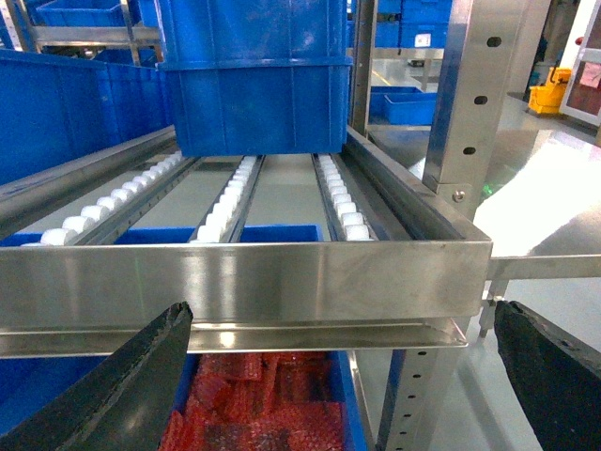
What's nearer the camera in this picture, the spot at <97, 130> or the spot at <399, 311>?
the spot at <399, 311>
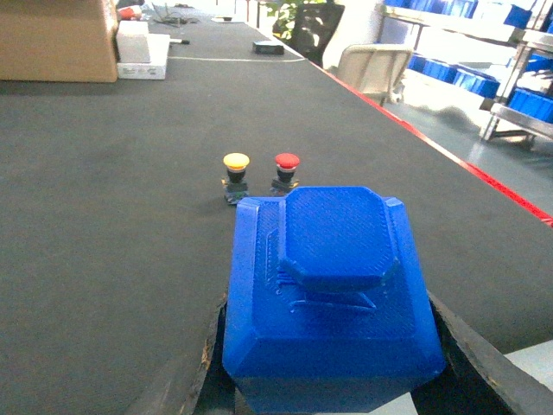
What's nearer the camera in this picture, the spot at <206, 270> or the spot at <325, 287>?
the spot at <325, 287>
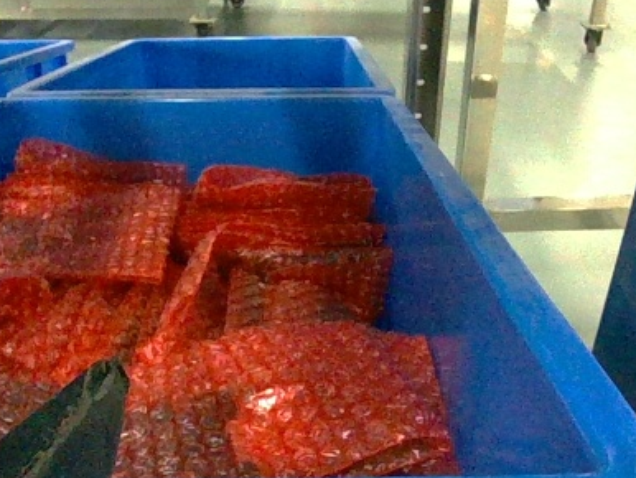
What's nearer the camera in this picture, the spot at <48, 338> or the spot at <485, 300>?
the spot at <485, 300>
